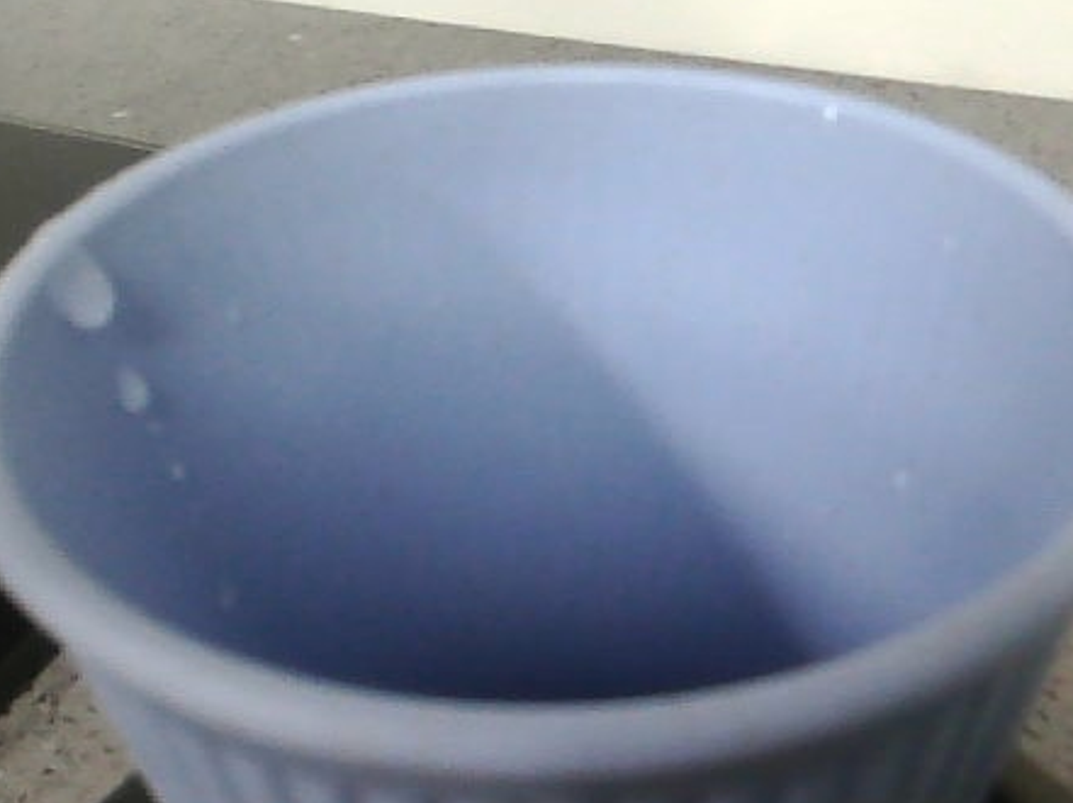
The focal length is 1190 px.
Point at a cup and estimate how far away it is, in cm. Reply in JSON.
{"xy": [560, 497], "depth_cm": 13.3}
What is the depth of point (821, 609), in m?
0.125
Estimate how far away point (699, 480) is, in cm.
13.0
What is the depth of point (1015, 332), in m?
0.094
